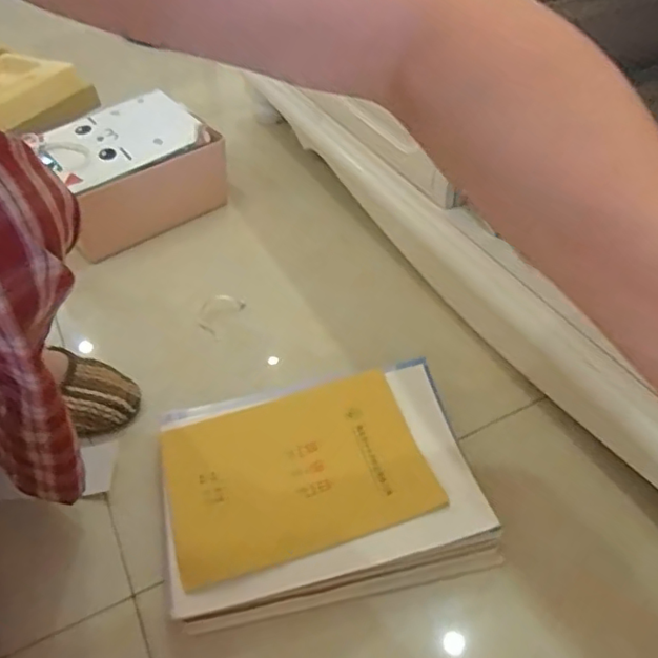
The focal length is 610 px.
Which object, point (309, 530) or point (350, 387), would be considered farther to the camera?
point (350, 387)

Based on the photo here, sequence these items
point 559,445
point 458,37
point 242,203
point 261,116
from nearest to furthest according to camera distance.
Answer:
point 458,37, point 559,445, point 242,203, point 261,116

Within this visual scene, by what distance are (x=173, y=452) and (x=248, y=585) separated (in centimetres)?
13.9

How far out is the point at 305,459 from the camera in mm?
525

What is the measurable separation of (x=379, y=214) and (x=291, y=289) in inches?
5.65

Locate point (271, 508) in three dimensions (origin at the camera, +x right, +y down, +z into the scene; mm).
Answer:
(-46, 145, 492)

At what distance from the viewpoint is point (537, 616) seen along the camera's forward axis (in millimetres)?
463

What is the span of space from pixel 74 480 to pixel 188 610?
0.13 m

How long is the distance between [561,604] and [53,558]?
0.41 meters

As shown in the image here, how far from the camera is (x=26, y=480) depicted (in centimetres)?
45.9

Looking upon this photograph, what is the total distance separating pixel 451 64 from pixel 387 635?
0.39m

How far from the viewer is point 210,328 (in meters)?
0.69

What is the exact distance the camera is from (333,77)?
276 millimetres

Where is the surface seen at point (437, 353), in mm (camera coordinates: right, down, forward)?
(117, 27, 654)

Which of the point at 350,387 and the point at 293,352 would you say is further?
the point at 293,352

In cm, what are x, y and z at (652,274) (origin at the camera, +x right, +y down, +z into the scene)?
(11.1, -1.9, 20.9)

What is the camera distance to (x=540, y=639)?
0.45m

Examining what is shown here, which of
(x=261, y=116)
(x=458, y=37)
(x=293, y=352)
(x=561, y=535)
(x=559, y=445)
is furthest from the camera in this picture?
(x=261, y=116)

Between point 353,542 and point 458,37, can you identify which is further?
point 353,542

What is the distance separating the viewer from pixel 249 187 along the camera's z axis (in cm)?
92.5

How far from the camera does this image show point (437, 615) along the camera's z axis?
0.46 metres

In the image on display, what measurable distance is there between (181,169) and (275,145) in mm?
197

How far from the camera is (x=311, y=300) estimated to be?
74.2 centimetres
